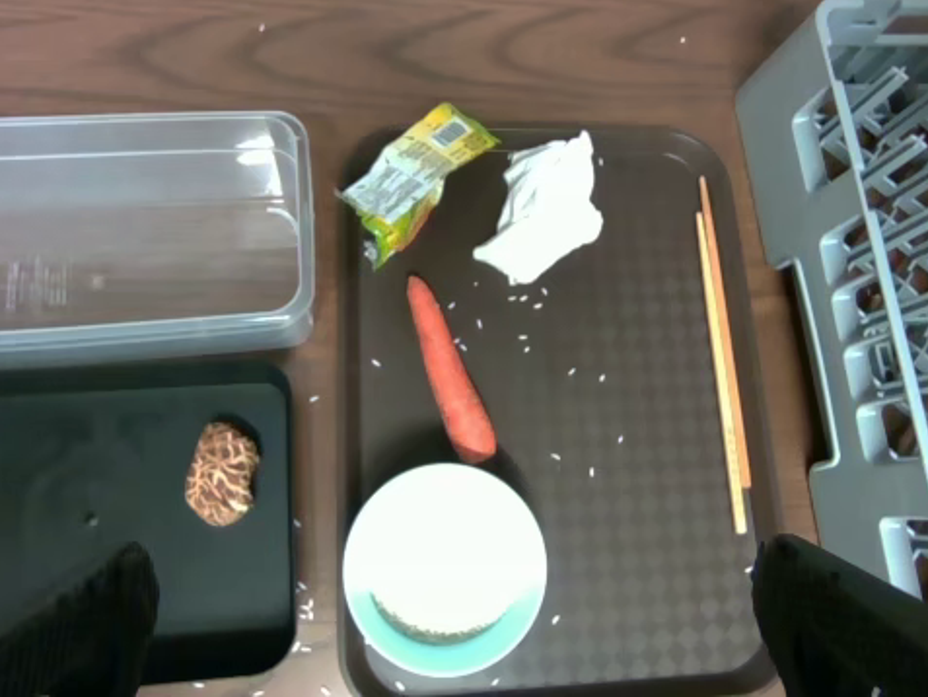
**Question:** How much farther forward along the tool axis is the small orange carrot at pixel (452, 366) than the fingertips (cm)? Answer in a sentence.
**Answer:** For the fingertips to be even with the small orange carrot at pixel (452, 366), the arm must advance 30.6 cm.

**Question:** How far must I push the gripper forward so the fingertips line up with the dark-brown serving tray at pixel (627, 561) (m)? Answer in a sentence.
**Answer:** The approach depth from the fingertips to the dark-brown serving tray at pixel (627, 561) is about 0.248 m.

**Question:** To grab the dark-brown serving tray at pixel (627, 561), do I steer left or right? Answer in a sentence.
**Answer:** From the hand's current position, the dark-brown serving tray at pixel (627, 561) is to the right.

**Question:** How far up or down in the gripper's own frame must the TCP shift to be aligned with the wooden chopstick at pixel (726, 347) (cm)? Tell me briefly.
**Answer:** Shift 13.4 cm down.

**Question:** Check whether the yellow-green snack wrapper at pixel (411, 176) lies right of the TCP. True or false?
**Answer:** False.

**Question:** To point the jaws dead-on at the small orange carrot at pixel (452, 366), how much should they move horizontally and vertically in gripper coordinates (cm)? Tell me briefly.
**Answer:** You'd move 0.2 cm left and 12.7 cm down.

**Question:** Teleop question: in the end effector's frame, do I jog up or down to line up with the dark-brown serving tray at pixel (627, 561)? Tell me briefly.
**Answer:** Go down.

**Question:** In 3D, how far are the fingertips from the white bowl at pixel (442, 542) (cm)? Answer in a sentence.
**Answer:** The gap from the gripper tips to the white bowl at pixel (442, 542) is around 31.7 cm.

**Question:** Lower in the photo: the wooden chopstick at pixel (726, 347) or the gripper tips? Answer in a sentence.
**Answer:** In the photo, the gripper tips appear lower than the wooden chopstick at pixel (726, 347).

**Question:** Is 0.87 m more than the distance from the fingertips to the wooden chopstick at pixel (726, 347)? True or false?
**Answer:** True.

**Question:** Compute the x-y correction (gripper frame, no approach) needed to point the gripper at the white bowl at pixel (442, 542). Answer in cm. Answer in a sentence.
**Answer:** It's 0.8 cm left and 21.4 cm down in the gripper's frame.

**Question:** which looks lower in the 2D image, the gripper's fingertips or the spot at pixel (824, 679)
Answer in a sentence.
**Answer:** The spot at pixel (824, 679) is lower in the 2D image.

